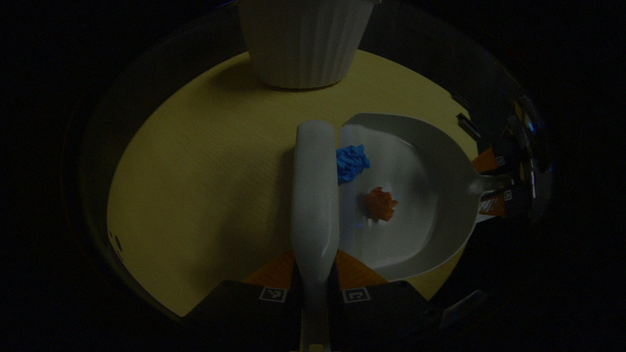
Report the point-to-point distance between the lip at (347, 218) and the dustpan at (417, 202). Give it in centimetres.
10.1

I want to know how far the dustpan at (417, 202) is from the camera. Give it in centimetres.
16.9

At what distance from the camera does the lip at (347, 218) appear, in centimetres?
15.8

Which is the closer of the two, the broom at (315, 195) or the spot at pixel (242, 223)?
broom at (315, 195)

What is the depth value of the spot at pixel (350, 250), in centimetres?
14.9

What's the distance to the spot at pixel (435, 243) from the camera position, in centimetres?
14.4

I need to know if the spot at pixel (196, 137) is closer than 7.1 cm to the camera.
no

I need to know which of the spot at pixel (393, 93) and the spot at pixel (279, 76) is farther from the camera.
spot at pixel (393, 93)

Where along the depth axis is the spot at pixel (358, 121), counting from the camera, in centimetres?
18.6

